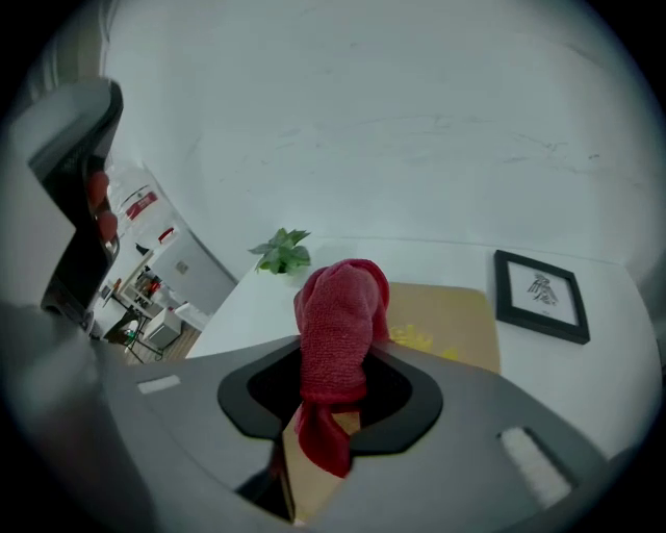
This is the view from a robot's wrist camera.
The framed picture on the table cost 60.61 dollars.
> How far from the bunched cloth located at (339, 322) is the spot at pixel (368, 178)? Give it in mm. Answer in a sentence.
The spot at pixel (368, 178) and the bunched cloth located at (339, 322) sit about 204 mm from each other.
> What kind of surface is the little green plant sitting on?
a white tabletop
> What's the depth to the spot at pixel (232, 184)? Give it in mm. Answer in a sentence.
The spot at pixel (232, 184) has a depth from the camera of 316 mm.
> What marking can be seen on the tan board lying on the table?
a yellow design
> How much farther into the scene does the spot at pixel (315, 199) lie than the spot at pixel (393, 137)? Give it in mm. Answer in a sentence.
Along the optical axis, the spot at pixel (315, 199) lies beyond the spot at pixel (393, 137) by 110 mm.
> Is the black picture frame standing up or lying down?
The picture frame is lying flat on the table.
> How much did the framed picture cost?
60.61 dollars
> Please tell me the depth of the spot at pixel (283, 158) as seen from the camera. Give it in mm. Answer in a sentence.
The picture puts the spot at pixel (283, 158) at a depth of 231 mm.
